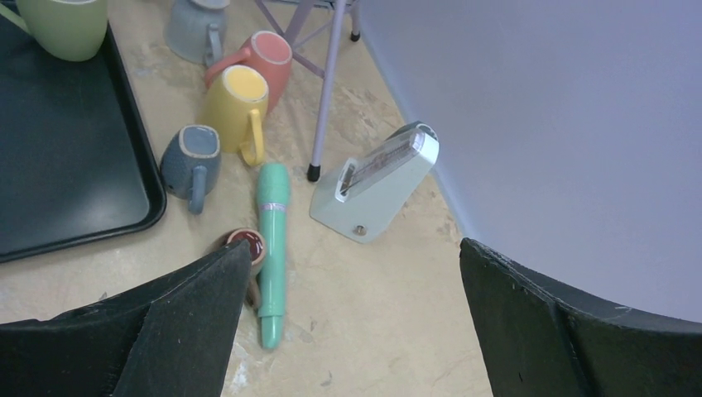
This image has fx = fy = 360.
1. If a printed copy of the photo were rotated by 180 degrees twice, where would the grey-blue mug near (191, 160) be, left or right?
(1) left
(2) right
1
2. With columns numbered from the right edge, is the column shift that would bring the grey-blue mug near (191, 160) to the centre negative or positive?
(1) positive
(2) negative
2
